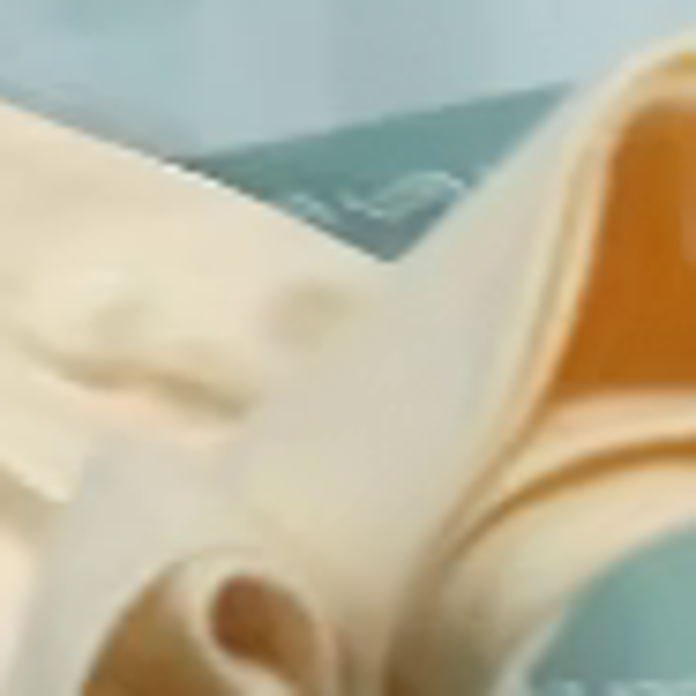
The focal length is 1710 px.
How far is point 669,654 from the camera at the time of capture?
0.382 metres

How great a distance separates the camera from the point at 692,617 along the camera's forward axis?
38.0cm

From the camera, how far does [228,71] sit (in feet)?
1.413

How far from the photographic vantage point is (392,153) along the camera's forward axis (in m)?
0.412

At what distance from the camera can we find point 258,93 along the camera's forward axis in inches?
16.80

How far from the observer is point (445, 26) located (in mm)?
408

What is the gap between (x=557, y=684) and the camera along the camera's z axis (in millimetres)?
391

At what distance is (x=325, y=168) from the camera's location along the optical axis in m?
0.419

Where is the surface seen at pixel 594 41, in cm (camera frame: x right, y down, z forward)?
(5.3, -6.7, 39.4)

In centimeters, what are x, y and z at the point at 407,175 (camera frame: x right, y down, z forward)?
(1.3, -4.0, 41.0)

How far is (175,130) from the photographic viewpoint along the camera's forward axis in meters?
0.436
